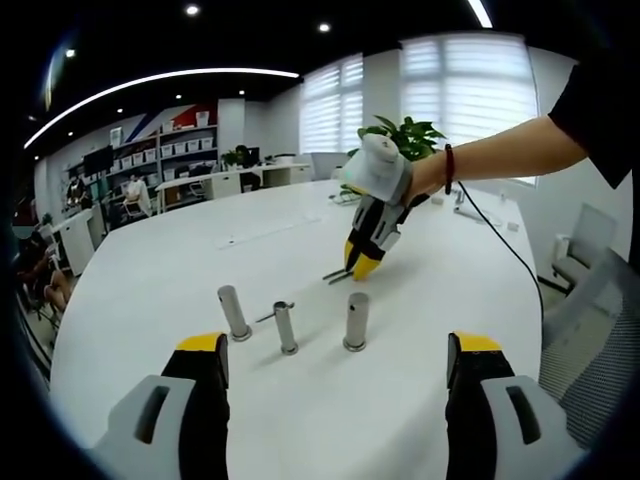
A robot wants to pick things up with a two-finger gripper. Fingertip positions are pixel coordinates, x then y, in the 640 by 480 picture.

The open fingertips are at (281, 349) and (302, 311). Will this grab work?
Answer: Yes

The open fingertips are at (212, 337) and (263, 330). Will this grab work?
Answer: No

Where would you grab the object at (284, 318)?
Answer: [[269, 328], [305, 323]]

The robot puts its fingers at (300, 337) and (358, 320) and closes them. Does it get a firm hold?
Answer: No

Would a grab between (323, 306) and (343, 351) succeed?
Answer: No

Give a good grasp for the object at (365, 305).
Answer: [[326, 323], [384, 318]]

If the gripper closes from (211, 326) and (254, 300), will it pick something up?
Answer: Yes

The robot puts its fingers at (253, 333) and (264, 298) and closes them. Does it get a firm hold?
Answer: No

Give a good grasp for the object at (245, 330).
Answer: [[216, 318], [251, 308]]

